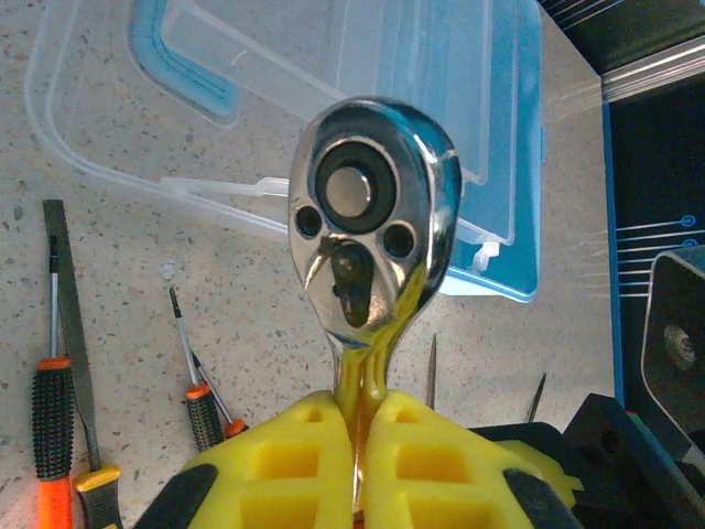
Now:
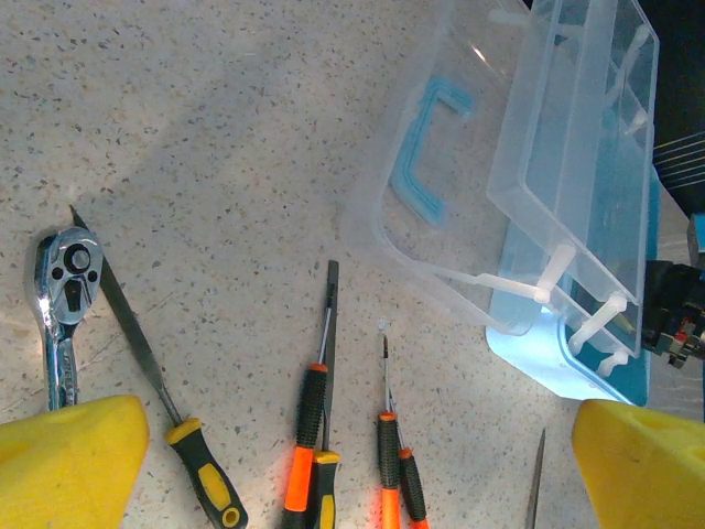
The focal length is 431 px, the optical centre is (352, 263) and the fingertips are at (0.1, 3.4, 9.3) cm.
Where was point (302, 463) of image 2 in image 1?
[52, 500]
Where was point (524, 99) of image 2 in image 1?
out of view
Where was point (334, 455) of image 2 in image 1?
[112, 471]
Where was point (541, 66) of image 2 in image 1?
out of view
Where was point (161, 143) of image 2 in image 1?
out of view
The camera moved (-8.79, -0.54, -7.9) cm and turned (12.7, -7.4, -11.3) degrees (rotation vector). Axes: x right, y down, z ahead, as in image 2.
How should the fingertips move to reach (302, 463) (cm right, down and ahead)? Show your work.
In image 1: (52, 500)
Lens distortion: small
With the camera's turn undone = (52, 500) rotated by (-12.7, 7.4, 11.3) degrees = (43, 547)
Parallax in x = 43 − 302 = -259 px
Pixels from centre = 43 − 352 = -309 px
Depth = (focal length × move right − pixels from centre × move ahead) ÷ parallax = (431 × (-8.79) − (-309) × (-7.9)) ÷ (-259) = (-3788.49 − 2441.1) ÷ (-259) = -6229.59 ÷ (-259) = 24.1 cm
Right of the camera = (x − centre x) × depth ÷ focal length = (302 − 352) × 24.1 ÷ 431 = -2.8 cm
Down from the camera = (y − centre y) × depth ÷ focal length = (463 − 263) × 24.1 ÷ 431 = 11.2 cm
From the fingertips = (right, down, depth) − fingertips = (-2.8, 11.2, 24.1) − (0.1, 3.4, 9.3) = (-2.9, 7.8, 14.8) cm
Between the fingers? no
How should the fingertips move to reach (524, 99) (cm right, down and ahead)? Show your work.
In image 1: out of view, so can't triangulate
Depth by eye ≈ 20.8 cm
Right of the camera = (x − centre x) × depth ÷ focal length = (524 − 352) × 20.8 ÷ 431 = 8.3 cm
Down from the camera = (y − centre y) × depth ÷ focal length = (99 − 263) × 20.8 ÷ 431 = -7.9 cm
From the fingertips = (right, down, depth) − fingertips = (8.3, -7.9, 20.8) − (0.1, 3.4, 9.3) = (8.2, -11.3, 11.5) cm
Between the fingers? no
